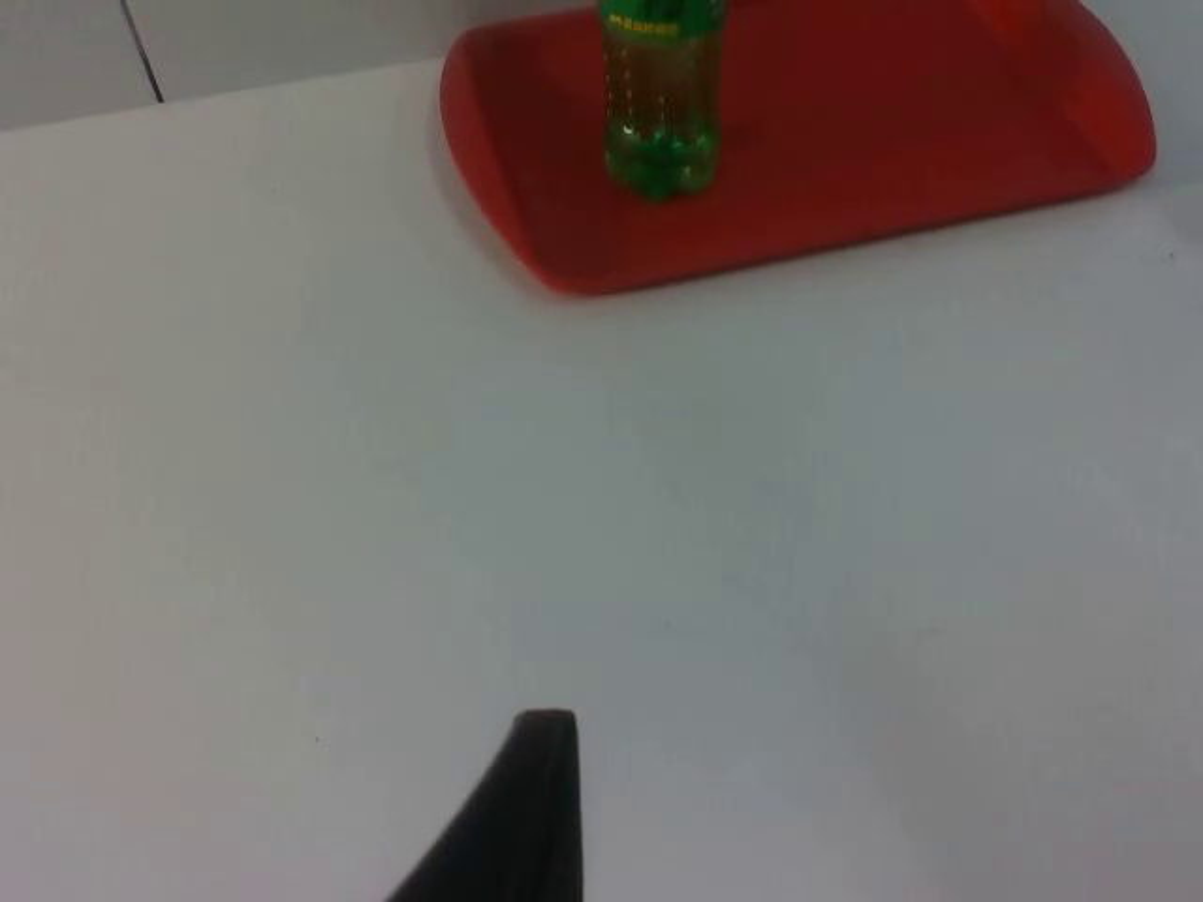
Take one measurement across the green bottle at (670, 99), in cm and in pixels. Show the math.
Real size: about 5.6 cm
Opposite edges: (608, 99), (717, 99)
Size in the image = 717 - 608 = 109 px
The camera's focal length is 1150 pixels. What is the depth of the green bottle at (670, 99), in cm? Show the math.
Depth = focal length * real size / size in the image = 1150 * 5.6 / 109 = 59.1 cm
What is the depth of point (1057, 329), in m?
0.56
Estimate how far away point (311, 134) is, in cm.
67.7
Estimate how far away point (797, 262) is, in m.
0.60
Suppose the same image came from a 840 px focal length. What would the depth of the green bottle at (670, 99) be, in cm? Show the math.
Depth = focal length * real size / size in the image = 840 * 5.6 / 109 = 43.2 cm
